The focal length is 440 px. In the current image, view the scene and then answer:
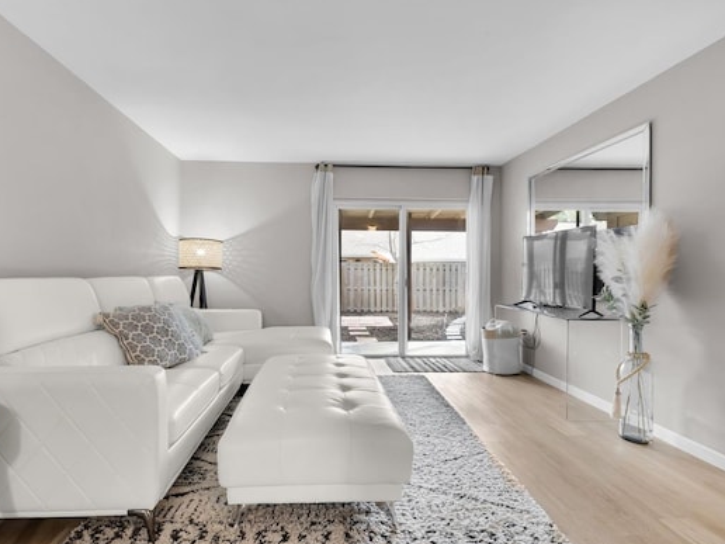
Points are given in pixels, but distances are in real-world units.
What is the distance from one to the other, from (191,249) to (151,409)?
332 cm

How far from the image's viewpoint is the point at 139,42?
249 cm

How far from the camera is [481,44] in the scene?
2578 millimetres

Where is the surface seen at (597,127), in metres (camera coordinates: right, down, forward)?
(1.86, -1.15, 3.64)

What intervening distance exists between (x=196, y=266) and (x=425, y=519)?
12.0ft

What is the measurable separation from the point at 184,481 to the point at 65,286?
1255 mm

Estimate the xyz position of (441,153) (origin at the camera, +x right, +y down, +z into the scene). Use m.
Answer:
(0.86, -1.30, 4.96)

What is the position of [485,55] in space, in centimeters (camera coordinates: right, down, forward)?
(73, -129, 271)

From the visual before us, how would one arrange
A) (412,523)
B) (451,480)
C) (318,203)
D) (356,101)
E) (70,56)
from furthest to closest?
1. (318,203)
2. (356,101)
3. (70,56)
4. (451,480)
5. (412,523)

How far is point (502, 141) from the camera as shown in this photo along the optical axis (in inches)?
178

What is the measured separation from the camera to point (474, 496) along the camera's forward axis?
207 centimetres

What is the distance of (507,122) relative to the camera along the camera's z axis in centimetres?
395

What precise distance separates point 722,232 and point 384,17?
85.1 inches

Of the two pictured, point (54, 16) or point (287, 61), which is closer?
point (54, 16)

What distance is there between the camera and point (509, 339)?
463cm

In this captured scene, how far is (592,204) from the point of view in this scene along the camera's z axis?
3.63 m

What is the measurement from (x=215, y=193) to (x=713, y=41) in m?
4.56

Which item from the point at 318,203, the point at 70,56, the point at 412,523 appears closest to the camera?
the point at 412,523

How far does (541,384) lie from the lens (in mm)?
4304

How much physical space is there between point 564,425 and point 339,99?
9.31 feet

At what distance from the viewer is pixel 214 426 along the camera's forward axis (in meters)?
2.92

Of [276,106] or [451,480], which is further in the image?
[276,106]
